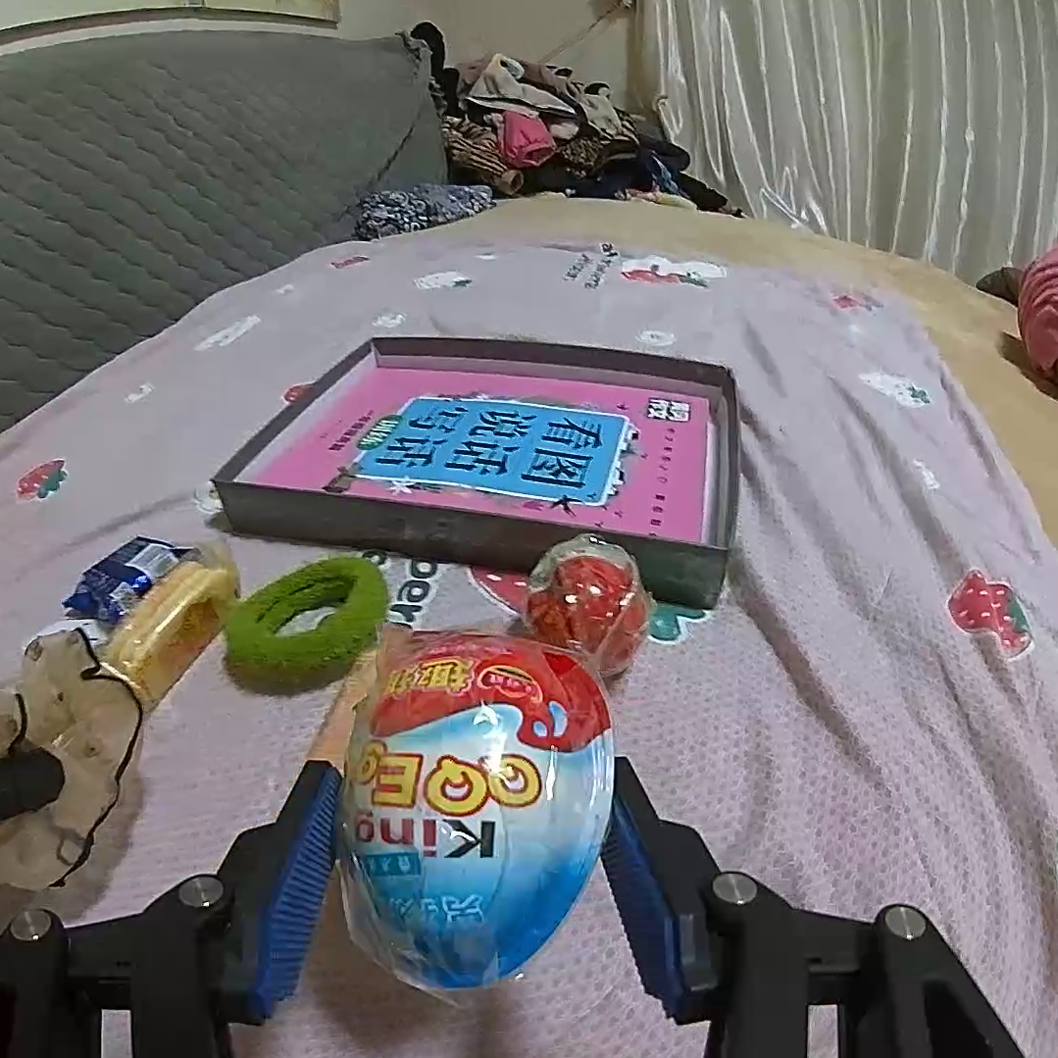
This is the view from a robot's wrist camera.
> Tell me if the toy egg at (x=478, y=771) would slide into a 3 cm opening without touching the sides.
no
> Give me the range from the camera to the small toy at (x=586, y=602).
21.9 cm
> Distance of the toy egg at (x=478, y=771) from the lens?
9.3 cm
